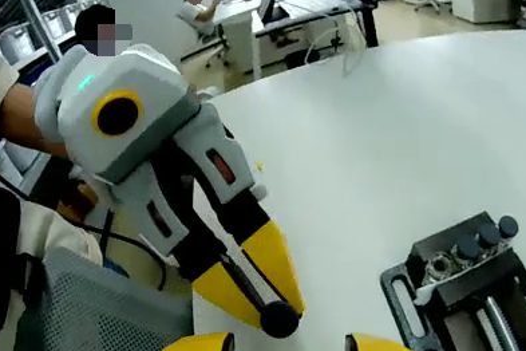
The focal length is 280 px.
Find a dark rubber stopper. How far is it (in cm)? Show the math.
Position in the image: (280, 319)
Endpoints: (261, 320), (299, 320)
Size in pixels = 299 - 261 = 38 px
Real size ≈ 1.7 cm
Distance from the camera = focal length × real size / size in pixels = 280 × 1.7 / 38 = 12.5 cm
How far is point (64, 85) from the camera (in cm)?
11.2
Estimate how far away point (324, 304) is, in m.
0.24
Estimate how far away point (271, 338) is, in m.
0.23
